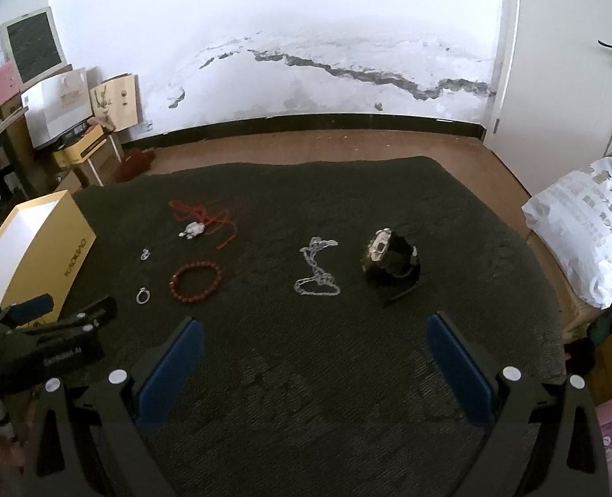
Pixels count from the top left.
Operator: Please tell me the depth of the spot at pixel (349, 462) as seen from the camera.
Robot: Looks like 6.9 in.
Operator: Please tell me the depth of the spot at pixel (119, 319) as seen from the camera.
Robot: Looks like 10.9 in.
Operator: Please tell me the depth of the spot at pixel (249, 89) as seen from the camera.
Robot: Looks like 52.9 in.
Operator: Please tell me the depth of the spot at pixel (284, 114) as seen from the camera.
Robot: Looks like 58.0 in.
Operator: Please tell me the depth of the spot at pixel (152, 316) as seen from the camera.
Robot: Looks like 11.1 in.
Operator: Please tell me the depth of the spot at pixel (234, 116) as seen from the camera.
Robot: Looks like 57.9 in.
